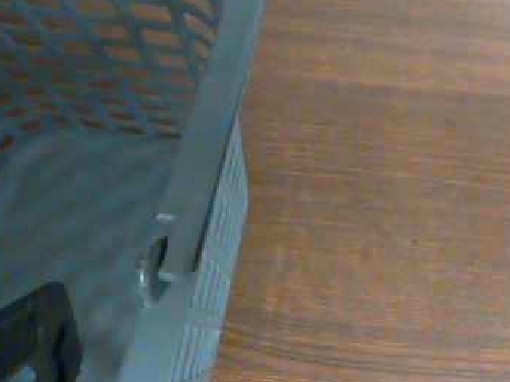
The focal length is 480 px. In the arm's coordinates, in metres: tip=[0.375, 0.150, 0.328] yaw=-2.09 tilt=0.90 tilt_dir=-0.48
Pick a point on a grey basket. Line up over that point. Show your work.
Grey basket: pixel (70, 110)
Going straight down, the gripper lands at: (333, 353)
Gap right in the picture ≈ -0.234 m
Gap up in the picture ≈ 0.196 m
Picture right, in the arm's axes = (cos(yaw), sin(yaw)) = (cos(-2.09), sin(-2.09)) = (-0.496, -0.868)
Picture up, in the arm's axes = (-sin(yaw), cos(yaw)) = (0.868, -0.496)
Move = gap right × picture right + gap up × picture up = -0.234 × (-0.496, -0.868) + 0.196 × (0.868, -0.496) = (0.286, 0.106) m
New position = tip + move = (0.375, 0.150) + (0.286, 0.106) = (0.661, 0.256) m
Length of the move = √(0.286² + 0.106²) = 0.305 m
Lined up to begin with (within 0.02 m)? 0.305 ≥ 0.02, so no
